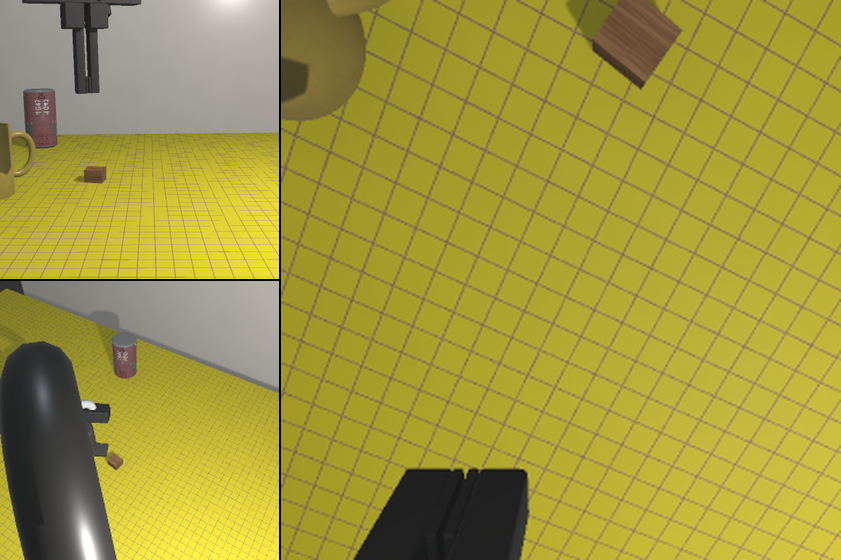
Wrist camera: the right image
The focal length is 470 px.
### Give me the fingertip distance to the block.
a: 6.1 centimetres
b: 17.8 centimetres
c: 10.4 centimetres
b

